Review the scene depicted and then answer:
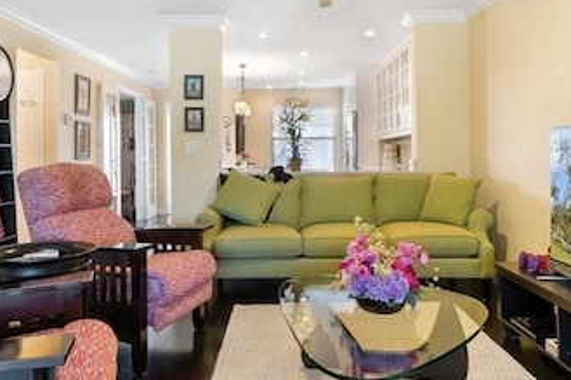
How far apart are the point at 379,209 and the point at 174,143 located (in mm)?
2059

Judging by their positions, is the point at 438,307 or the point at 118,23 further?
the point at 118,23

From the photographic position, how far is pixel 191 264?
2849 mm

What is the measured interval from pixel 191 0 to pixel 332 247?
241 cm

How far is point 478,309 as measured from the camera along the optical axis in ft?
7.36

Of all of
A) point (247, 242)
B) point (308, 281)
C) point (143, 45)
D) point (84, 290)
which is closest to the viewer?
point (84, 290)

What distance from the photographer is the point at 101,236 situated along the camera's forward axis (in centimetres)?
282

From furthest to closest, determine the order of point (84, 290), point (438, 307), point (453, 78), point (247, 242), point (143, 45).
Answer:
point (143, 45) > point (453, 78) > point (247, 242) > point (438, 307) > point (84, 290)

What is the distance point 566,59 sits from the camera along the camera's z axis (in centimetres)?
280

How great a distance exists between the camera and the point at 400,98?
5324 mm

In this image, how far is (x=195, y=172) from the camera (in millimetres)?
4475

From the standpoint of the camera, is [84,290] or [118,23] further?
[118,23]

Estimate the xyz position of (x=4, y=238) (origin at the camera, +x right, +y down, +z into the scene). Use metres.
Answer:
(-2.44, 0.40, 3.99)

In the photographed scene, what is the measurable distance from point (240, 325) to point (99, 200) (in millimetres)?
1240

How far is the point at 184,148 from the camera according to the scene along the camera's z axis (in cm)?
443

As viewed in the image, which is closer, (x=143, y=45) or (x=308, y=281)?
(x=308, y=281)

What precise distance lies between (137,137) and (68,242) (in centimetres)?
558

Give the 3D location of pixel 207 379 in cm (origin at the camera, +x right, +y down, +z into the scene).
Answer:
(-40, 95, 240)

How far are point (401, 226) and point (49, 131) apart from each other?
13.0 feet

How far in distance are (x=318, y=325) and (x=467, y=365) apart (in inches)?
31.2

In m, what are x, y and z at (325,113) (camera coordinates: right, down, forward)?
(0.82, -1.59, 9.17)

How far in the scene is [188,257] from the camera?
9.64 feet

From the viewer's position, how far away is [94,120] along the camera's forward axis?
611 centimetres
